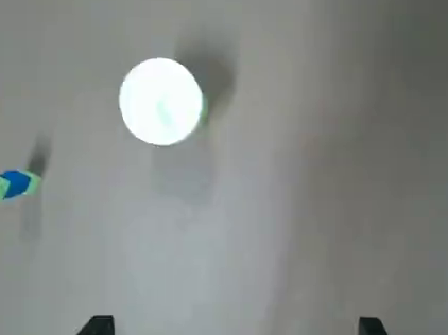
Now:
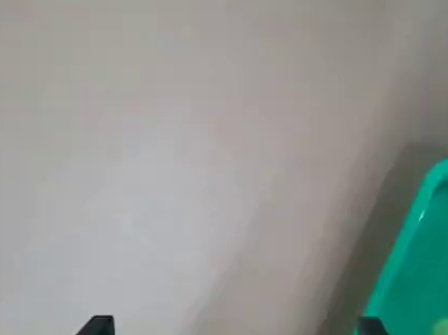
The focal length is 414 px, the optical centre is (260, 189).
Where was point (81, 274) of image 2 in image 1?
out of view
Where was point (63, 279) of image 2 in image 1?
out of view
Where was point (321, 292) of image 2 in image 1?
out of view
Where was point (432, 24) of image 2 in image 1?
out of view
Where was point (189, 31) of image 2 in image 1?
[303, 69]
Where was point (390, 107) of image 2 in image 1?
out of view
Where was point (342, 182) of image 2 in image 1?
out of view
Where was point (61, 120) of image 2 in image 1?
[180, 189]
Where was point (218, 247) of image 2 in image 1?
[372, 288]
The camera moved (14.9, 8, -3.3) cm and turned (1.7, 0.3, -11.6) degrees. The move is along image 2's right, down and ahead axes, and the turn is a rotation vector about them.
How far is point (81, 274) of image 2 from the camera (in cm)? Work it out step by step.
Same point in image 1: out of view, so can't triangulate
Depth by eye ≈ 51.0 cm
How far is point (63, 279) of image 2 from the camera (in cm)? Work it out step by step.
Same point in image 1: out of view, so can't triangulate
Depth by eye ≈ 51.2 cm
